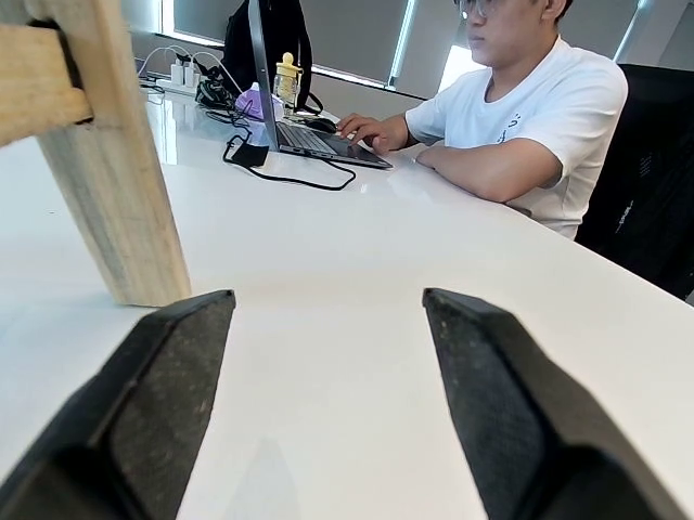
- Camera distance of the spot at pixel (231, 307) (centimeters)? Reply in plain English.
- Measured from the camera, the spot at pixel (231, 307) is 10.5cm away.
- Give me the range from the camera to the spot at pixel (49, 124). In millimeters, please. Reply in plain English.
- The spot at pixel (49, 124) is at a depth of 97mm.
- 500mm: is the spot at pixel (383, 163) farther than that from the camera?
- yes
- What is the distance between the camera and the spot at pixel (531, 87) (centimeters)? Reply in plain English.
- The camera is separated from the spot at pixel (531, 87) by 66.8cm.
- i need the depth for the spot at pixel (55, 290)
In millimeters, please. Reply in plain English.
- Looking through the camera, the spot at pixel (55, 290) is about 170mm away.
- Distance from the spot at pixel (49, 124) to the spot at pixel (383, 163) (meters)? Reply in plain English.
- Straight-line distance, the spot at pixel (383, 163) to the spot at pixel (49, 124): 0.657m.
